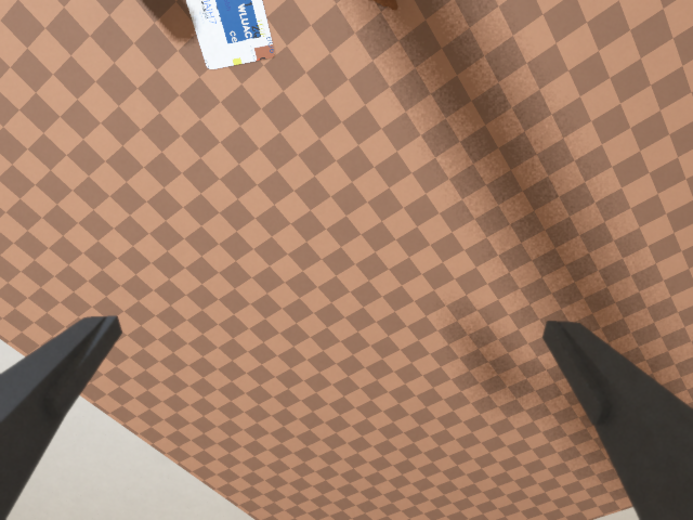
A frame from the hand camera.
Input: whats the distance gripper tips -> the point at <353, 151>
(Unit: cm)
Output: 29 cm
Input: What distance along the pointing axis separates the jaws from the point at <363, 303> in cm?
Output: 29 cm
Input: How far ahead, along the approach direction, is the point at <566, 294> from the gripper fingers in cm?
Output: 28 cm
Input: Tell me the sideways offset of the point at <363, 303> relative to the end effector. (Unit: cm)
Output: 2 cm right
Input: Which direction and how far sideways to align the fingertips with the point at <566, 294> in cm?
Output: 22 cm right
